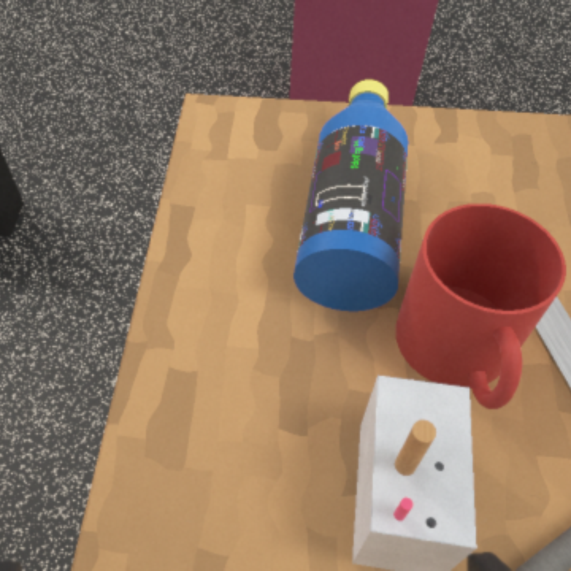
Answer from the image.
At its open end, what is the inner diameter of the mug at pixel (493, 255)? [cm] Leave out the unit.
7.2
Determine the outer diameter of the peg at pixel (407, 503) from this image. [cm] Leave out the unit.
0.5
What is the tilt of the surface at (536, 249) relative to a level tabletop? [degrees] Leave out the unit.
90
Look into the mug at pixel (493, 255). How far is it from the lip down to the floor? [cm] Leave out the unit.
8.0
